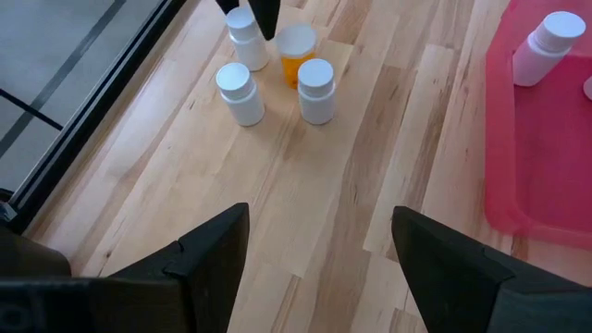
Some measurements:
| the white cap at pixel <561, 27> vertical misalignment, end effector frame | 8.7 centimeters up |
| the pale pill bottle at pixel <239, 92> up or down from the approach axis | up |
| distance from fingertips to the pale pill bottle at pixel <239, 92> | 23.1 centimeters |
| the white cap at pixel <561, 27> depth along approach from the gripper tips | 22.5 centimeters |
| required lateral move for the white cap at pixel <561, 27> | right |
